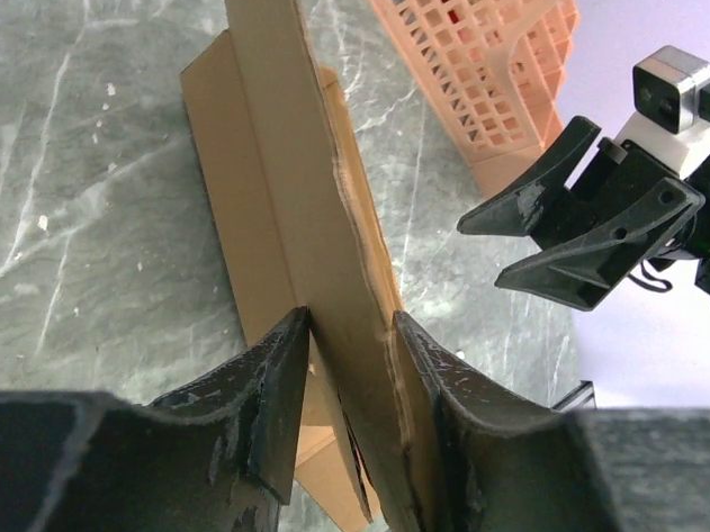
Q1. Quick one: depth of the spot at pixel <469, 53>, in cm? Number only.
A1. 41.9

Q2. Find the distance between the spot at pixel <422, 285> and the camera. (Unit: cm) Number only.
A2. 43.0

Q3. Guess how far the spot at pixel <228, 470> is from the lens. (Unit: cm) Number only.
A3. 6.6

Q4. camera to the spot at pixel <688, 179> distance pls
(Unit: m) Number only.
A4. 0.309

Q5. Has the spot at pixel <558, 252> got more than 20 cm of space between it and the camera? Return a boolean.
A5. true

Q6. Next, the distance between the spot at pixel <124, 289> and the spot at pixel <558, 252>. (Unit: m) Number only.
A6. 0.259

